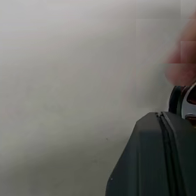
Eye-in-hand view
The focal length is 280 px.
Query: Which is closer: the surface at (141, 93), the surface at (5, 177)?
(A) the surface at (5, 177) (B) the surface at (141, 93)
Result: A
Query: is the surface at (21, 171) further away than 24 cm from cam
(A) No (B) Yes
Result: A
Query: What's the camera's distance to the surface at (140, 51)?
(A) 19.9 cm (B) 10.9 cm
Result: A
